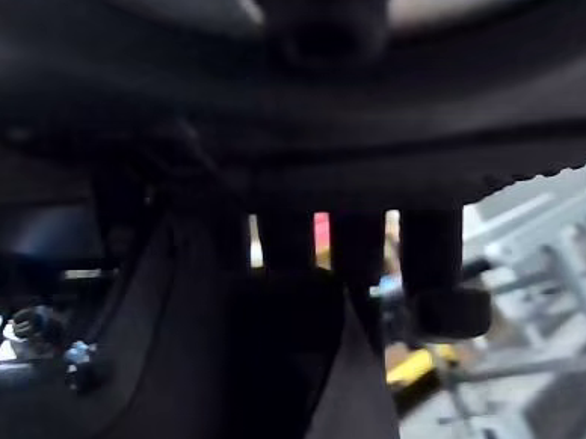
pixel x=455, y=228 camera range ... 10.9 cm
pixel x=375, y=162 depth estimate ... 6.2 cm
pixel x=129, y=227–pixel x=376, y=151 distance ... 3.4 cm
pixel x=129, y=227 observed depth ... 6.1 cm
